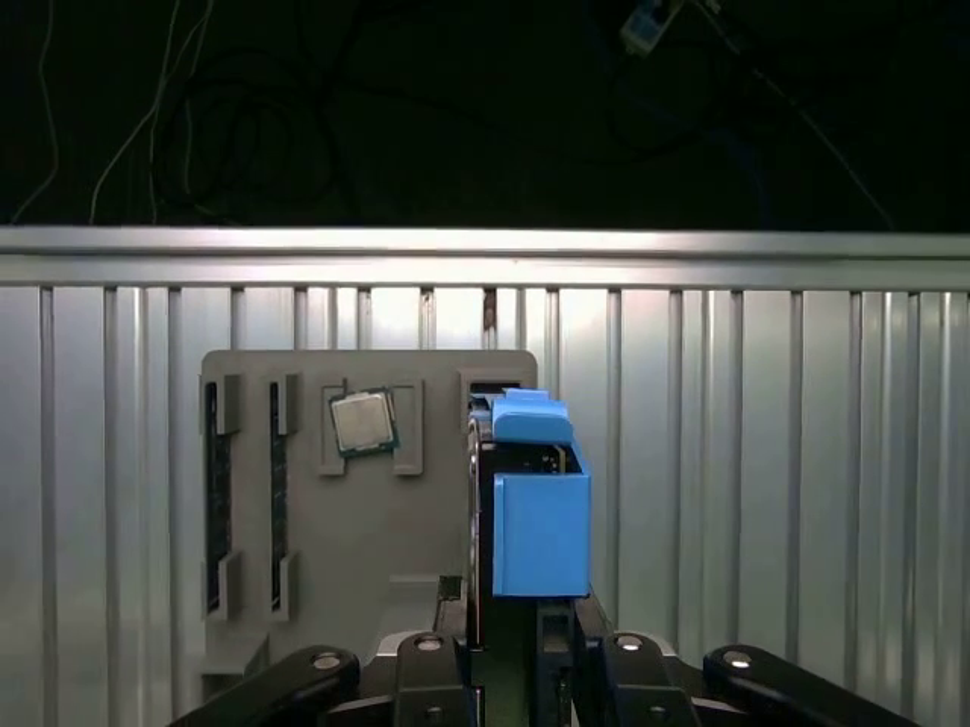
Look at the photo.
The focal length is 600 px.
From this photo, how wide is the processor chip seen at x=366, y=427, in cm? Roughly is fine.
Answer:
I'd put it at 4 cm.
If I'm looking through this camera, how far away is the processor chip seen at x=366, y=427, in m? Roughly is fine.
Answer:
It's roughly 0.36 m from the lens.
